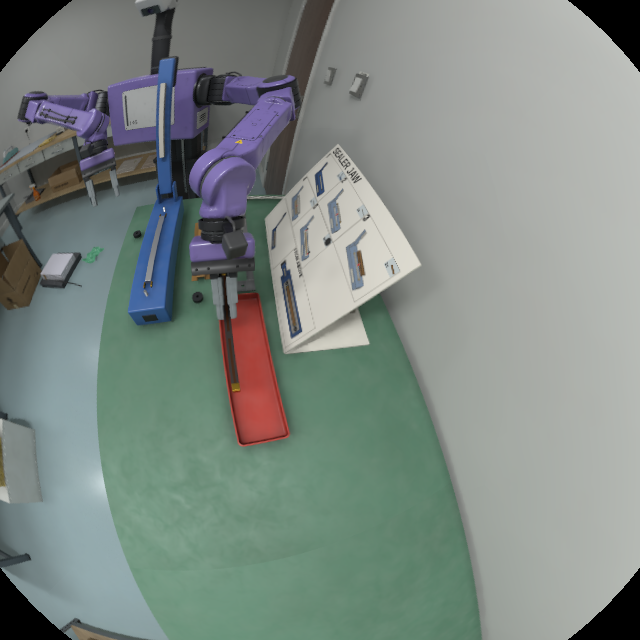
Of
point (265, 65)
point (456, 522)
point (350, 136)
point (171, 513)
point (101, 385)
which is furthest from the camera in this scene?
point (265, 65)

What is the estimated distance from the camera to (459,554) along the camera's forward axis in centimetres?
30.7

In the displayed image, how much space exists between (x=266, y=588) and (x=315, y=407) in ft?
1.235

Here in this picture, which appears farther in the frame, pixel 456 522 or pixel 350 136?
pixel 350 136

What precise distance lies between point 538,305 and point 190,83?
3.165ft

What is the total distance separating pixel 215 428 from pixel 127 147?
3.194 meters

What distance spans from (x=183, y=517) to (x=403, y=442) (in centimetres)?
44.2

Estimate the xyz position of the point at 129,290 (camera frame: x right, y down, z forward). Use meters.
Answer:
(-0.444, -0.069, 0.446)

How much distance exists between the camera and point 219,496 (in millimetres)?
309

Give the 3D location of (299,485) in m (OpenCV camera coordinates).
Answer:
(-0.035, 0.286, 0.354)

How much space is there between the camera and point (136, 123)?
0.442m

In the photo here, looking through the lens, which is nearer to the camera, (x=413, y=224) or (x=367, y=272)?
(x=367, y=272)

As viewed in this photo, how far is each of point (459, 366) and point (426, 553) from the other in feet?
1.371

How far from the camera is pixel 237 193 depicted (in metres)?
0.283

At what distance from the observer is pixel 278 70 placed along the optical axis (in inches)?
53.12

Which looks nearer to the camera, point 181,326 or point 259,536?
point 259,536

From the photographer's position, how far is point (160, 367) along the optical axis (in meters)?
0.391

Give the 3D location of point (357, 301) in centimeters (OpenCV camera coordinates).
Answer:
(5.7, -2.8, 36.9)

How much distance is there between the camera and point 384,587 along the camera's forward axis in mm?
258

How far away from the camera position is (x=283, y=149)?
139.2cm

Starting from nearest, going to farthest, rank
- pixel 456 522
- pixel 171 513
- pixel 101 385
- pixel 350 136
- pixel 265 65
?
pixel 171 513, pixel 101 385, pixel 456 522, pixel 350 136, pixel 265 65

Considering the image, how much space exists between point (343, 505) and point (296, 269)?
470mm

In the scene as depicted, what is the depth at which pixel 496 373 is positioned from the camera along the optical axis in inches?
13.25
